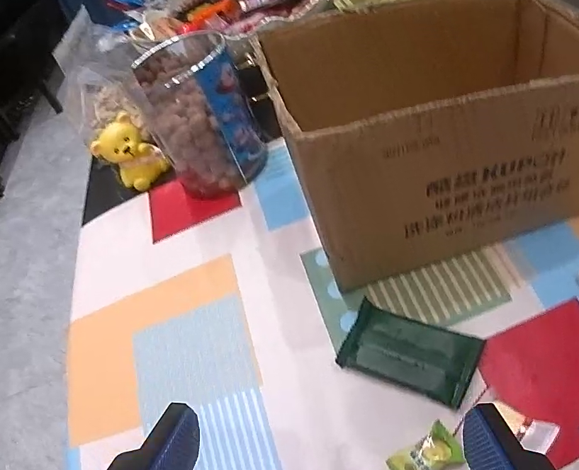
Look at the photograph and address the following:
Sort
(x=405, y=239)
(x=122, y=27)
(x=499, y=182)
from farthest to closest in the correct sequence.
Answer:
(x=122, y=27) → (x=405, y=239) → (x=499, y=182)

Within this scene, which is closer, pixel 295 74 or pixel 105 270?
pixel 295 74

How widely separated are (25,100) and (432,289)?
2431 millimetres

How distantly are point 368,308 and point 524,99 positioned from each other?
176 millimetres

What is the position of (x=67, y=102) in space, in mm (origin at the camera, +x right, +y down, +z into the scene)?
(-267, -166, 462)

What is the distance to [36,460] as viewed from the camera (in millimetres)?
752

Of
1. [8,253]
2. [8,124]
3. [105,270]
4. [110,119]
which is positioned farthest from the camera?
[8,124]

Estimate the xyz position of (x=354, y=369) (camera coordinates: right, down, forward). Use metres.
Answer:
(0.044, 0.092, 0.286)

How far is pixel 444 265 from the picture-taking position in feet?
1.04

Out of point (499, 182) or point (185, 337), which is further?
point (185, 337)

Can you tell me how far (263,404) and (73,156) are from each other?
148.6 centimetres

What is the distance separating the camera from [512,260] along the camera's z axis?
12.00 inches

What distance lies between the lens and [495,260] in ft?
1.01

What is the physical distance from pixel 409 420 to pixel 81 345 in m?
0.30

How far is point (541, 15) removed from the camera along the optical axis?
0.930ft

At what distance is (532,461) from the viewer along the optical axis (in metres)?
0.07

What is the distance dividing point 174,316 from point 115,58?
37.9cm

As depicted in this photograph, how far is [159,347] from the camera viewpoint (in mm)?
341

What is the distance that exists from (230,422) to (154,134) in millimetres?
257

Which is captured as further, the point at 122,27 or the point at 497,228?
the point at 122,27

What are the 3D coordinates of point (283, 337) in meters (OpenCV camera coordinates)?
(-0.005, 0.076, 0.317)

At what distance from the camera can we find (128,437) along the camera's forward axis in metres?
0.30

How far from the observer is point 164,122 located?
0.36 m
